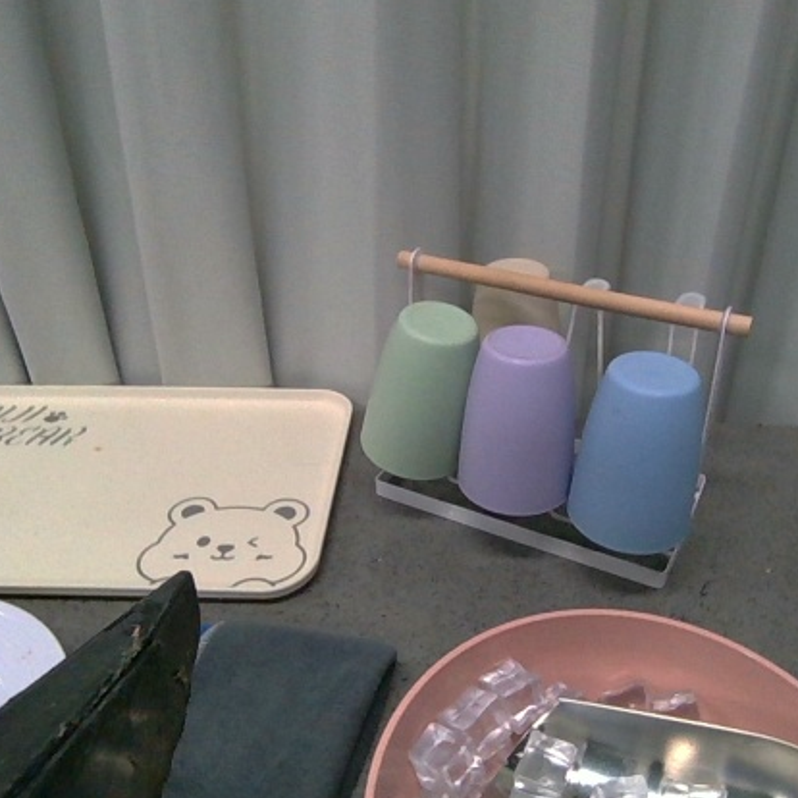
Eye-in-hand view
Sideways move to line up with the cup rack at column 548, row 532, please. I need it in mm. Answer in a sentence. To line the gripper up with the cup rack at column 548, row 532, it needs to move 70 mm right.
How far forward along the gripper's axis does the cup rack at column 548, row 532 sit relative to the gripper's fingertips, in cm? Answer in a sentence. The forward offset of the cup rack at column 548, row 532 from the gripper's fingertips along the tool axis is 35.4 cm.
